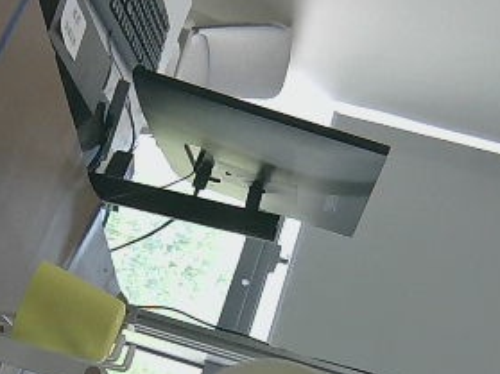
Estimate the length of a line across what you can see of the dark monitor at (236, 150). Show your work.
True size ≈ 31.6 cm
Edge pixels: (147, 122), (371, 192)
Size in pixels = √((371 − 147)² + (192 − 122)²) = 235 px
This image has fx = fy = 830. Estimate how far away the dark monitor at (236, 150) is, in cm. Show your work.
Distance from the camera = focal length × true size ÷ size in pixels = 830 × 31.6 ÷ 235 = 111.6 cm
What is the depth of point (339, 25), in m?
2.471
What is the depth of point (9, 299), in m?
0.912
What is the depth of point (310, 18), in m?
2.486
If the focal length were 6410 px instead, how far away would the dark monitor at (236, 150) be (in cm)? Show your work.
Distance from the camera = focal length × true size ÷ size in pixels = 6410 × 31.6 ÷ 235 = 861.9 cm
